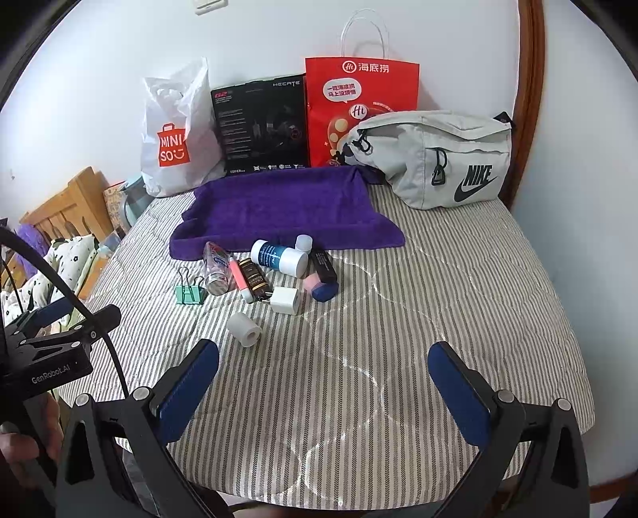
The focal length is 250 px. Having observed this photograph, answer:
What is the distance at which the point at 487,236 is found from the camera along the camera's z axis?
381mm

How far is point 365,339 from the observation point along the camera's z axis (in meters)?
0.27

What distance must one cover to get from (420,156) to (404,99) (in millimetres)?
162

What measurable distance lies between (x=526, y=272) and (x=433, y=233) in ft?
0.63

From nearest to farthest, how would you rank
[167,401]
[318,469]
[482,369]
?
[167,401]
[318,469]
[482,369]

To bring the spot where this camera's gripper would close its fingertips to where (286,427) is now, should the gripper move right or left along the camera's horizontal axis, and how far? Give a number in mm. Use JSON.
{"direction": "left", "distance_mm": 39}

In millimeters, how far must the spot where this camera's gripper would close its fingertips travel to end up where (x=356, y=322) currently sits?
161

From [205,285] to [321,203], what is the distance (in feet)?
0.84

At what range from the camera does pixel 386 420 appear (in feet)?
0.67

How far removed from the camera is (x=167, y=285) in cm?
33.6

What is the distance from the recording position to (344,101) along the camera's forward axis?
39.8 cm

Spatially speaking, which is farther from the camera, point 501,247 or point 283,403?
point 501,247

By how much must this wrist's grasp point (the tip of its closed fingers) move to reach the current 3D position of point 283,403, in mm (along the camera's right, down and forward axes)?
(-42, 99, 93)

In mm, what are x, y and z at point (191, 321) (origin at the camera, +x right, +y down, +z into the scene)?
(-177, 68, 289)

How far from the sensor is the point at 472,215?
423 millimetres

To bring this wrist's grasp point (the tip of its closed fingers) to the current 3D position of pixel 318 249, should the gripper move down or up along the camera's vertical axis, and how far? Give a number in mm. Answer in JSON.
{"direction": "up", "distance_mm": 68}

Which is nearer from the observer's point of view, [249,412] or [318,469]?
[318,469]

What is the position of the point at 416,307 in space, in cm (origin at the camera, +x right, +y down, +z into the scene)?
(11.6, 4.6, 29.3)

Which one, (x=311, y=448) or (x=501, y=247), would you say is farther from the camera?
(x=501, y=247)

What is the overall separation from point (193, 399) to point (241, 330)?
0.594ft

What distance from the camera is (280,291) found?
0.947ft

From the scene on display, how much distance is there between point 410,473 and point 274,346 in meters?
0.20

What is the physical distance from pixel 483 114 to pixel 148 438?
2.594ft

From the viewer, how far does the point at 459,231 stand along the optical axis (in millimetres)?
388

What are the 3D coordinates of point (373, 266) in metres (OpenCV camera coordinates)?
(0.070, -0.006, 0.341)

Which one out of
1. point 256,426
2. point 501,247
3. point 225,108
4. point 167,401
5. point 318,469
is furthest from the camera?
point 225,108

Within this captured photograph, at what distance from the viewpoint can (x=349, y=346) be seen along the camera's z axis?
0.26m
